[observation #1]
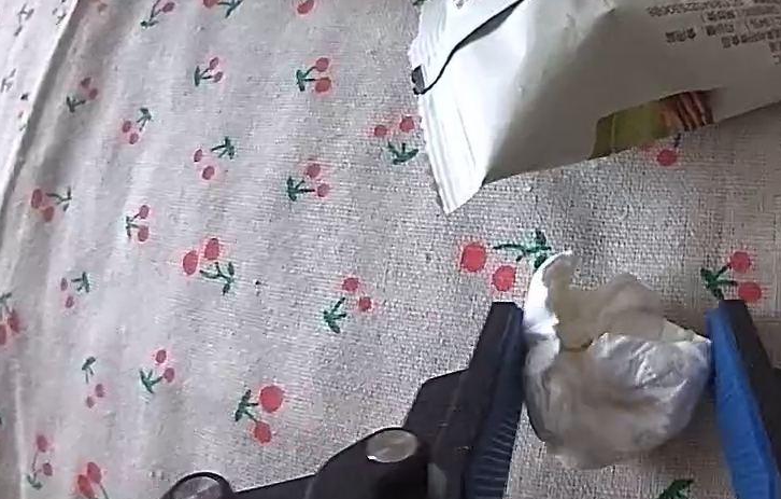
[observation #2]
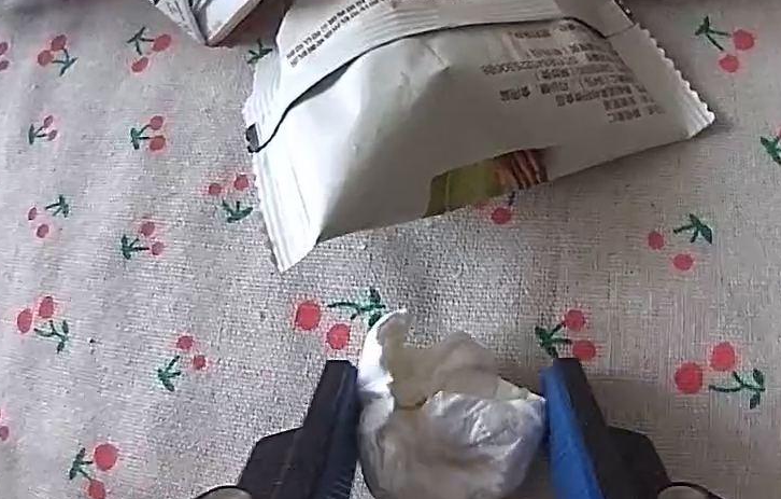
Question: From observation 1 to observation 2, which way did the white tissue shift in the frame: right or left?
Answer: left

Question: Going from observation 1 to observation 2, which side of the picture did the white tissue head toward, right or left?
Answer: left

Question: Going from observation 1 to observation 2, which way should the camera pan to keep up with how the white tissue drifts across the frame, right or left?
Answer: left

